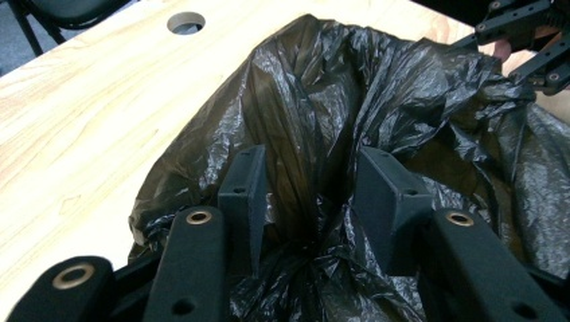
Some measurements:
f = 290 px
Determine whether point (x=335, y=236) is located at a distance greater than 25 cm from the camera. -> No.
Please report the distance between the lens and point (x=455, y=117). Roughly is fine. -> 13 cm.
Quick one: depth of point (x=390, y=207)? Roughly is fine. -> 8 cm.
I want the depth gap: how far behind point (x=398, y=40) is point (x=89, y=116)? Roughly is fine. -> 15 cm.
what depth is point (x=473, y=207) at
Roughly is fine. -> 12 cm.
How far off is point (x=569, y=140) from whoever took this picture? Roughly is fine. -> 12 cm.
